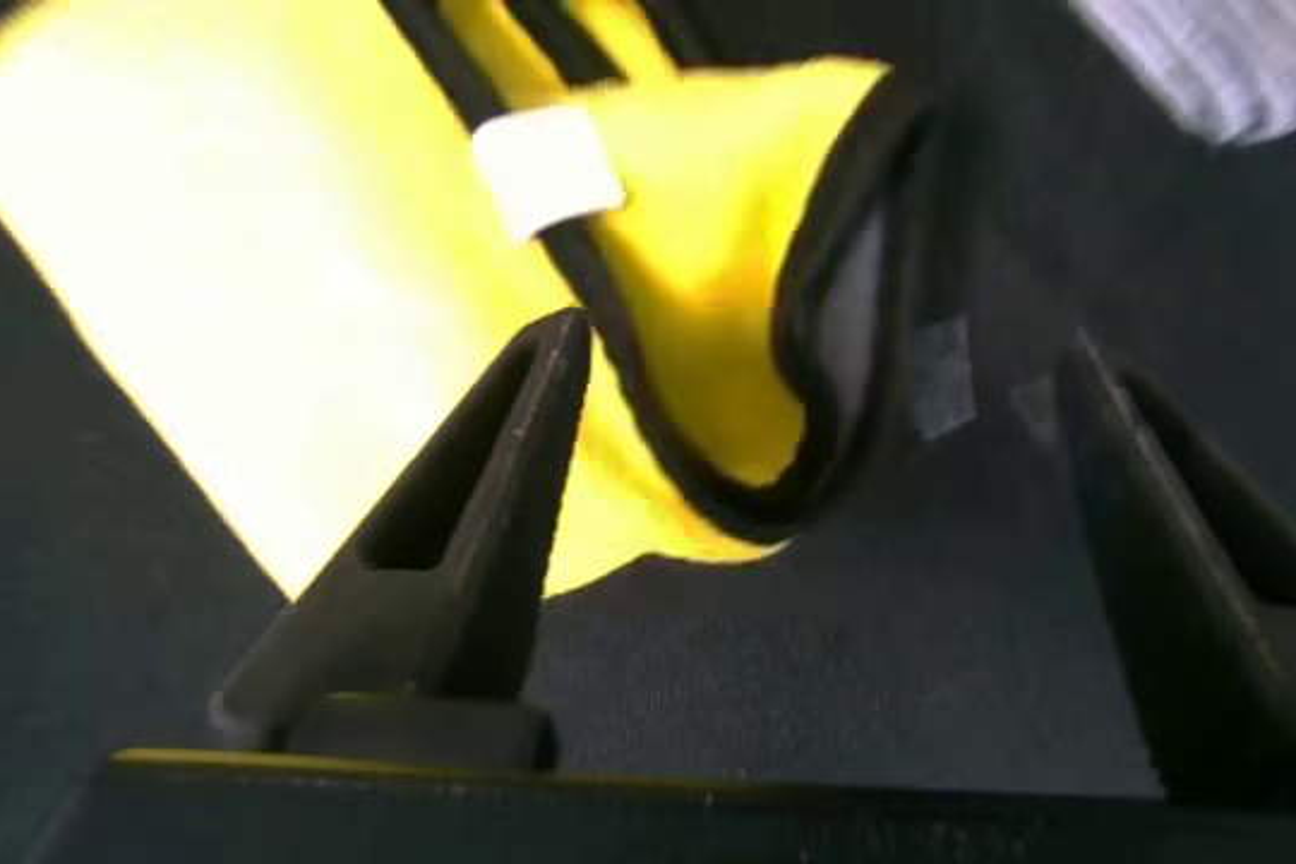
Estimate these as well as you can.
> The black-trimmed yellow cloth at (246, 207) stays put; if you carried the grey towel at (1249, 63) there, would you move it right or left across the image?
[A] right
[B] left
[B]
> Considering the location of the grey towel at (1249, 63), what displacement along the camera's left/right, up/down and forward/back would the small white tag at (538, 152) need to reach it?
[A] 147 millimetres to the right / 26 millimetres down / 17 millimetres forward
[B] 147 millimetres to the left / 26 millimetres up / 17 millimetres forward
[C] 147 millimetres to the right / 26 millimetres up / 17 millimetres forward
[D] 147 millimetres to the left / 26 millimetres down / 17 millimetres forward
[C]
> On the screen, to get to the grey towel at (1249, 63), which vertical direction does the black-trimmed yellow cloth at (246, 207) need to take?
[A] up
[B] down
[A]
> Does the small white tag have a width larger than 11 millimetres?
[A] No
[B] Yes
[B]
